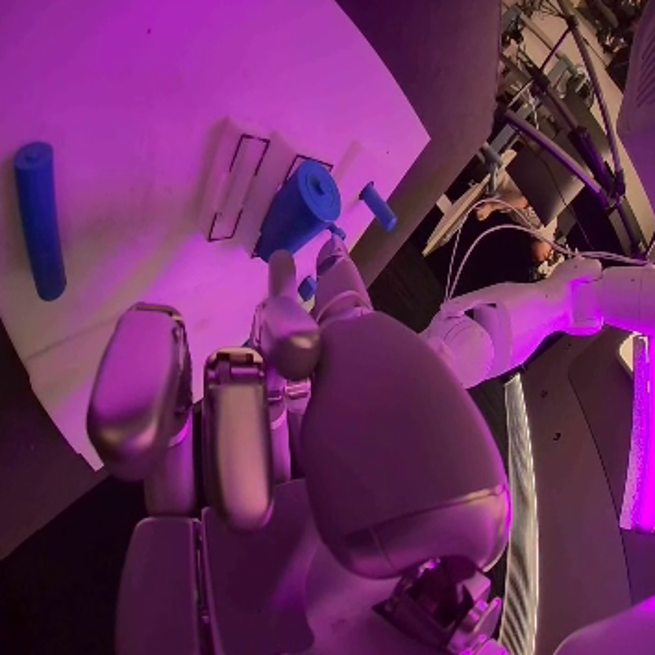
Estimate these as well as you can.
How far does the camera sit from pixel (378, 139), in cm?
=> 19.8
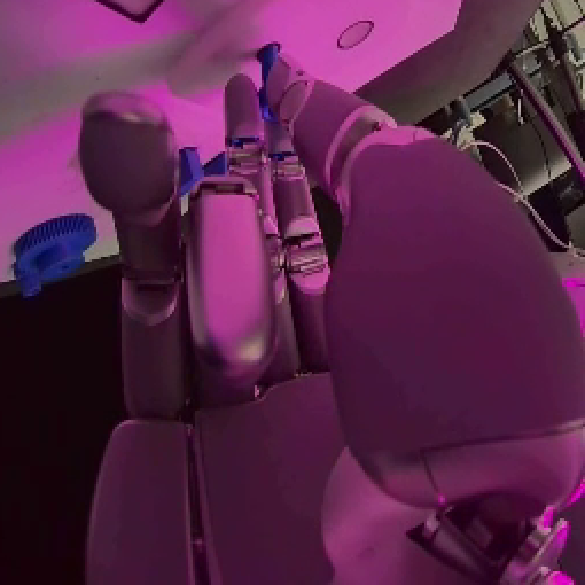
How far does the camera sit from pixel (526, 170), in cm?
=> 110.5
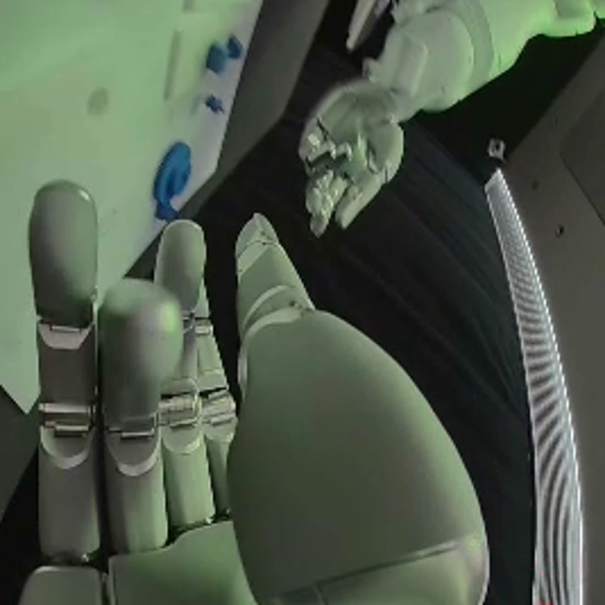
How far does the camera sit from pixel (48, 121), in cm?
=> 12.5
